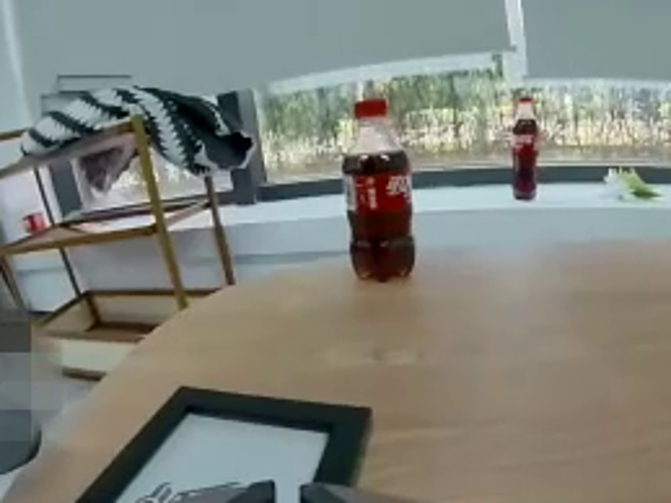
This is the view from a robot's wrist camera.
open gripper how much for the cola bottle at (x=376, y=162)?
It's about 0.056 m across.
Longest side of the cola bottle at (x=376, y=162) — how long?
My estimate is 0.159 m.
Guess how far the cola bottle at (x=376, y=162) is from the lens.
I'd estimate 0.313 m.
